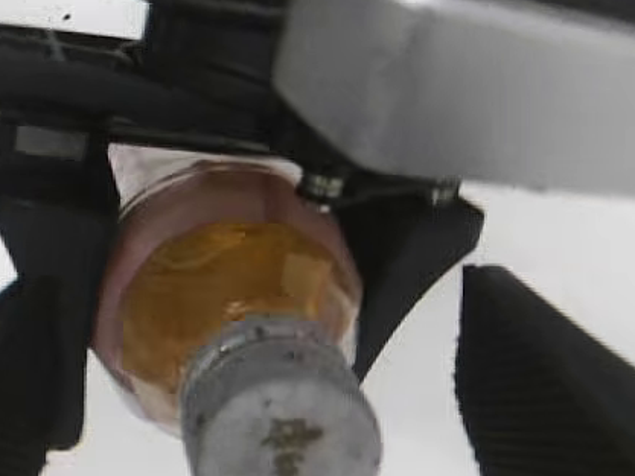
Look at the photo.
Needed: the hand-frame displacement taking the fingertips to the cap @ (282,443). Tell me briefly.

0.2 centimeters right, 0.9 centimeters down and 1.6 centimeters back.

how far ahead of the gripper tips is the bottle @ (224,276) along its axis
Tell me briefly.

2.3 centimeters in the pointing direction.

Where is the bottle @ (224,276) left-right relative to the gripper fingers, and how far? Answer in a sentence.

It comes to 0.8 centimeters left.

